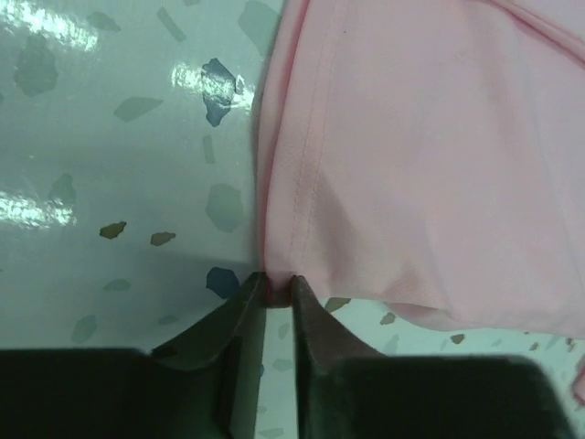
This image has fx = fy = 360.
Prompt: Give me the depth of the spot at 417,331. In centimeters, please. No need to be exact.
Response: 21 cm or so.

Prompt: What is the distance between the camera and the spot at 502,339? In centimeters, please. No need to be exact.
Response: 25 cm.

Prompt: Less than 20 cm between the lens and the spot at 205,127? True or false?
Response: true

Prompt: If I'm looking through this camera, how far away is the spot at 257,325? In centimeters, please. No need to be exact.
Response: It's roughly 11 cm from the lens.

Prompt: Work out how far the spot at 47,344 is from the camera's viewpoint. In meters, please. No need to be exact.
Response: I'd say 0.12 m.

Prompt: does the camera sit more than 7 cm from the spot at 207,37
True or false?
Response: true

